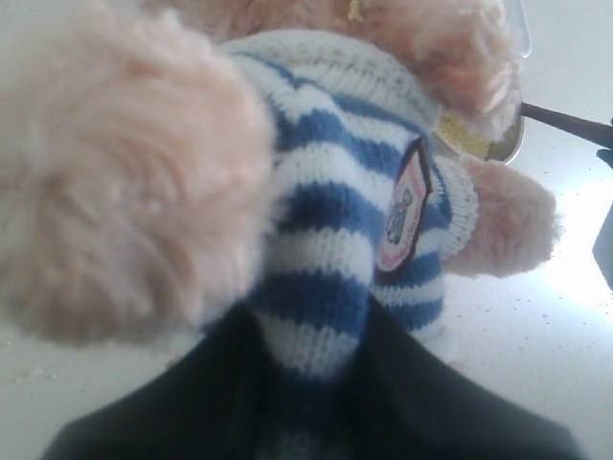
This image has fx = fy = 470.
* **3D distance between the point at (137, 359) and the point at (542, 170):** 18 inches.
* **point-to-point distance the point at (589, 86)–the point at (583, 57):** 2 inches.
* **the point at (560, 297) camera range:** 18 inches.
* **measured depth of the point at (320, 209):** 3 inches.
* **which farther the point at (542, 170) vs the point at (137, 359):** The point at (542, 170).
